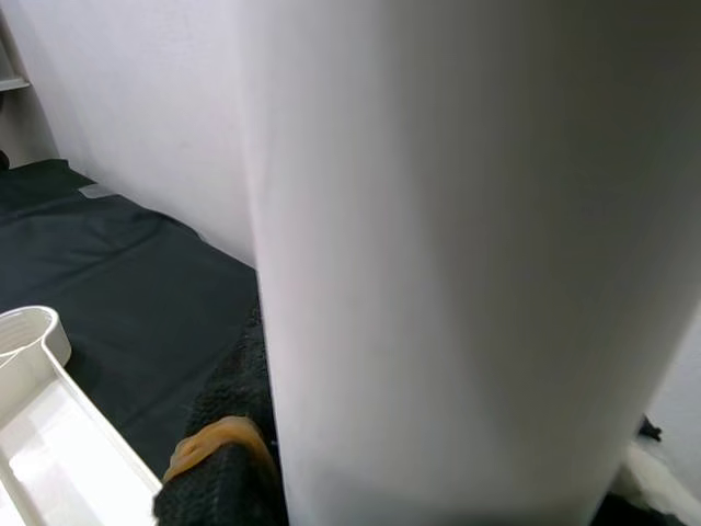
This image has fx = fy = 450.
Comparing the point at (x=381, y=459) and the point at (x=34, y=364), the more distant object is the point at (x=34, y=364).
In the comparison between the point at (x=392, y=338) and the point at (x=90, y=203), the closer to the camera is the point at (x=392, y=338).
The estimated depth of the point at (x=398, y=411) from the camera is 5.6 centimetres.
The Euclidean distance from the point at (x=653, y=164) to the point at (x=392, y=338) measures 3.1 centimetres.
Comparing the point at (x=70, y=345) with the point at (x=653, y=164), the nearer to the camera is the point at (x=653, y=164).
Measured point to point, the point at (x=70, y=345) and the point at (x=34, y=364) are 5.9 centimetres apart.
